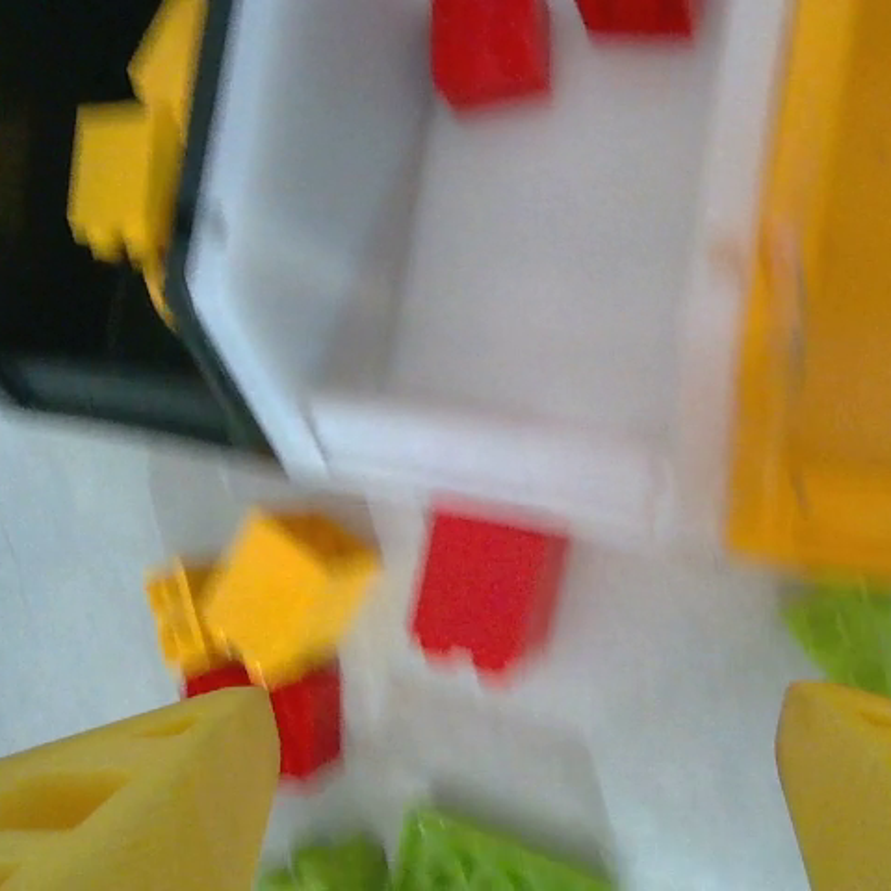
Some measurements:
Q: From the camera's perspective, is 'to the left of the red lego at (490, 576)' a wrong description of where the small red studded plastic brick at (309, 706) is? Format: JSON
A: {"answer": "no"}
Q: From the camera's view, a person staring at the small red studded plastic brick at (309, 706) hears 'look at the red lego at (490, 576)'. Which way do they turn, right or left? Format: JSON
A: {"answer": "right"}
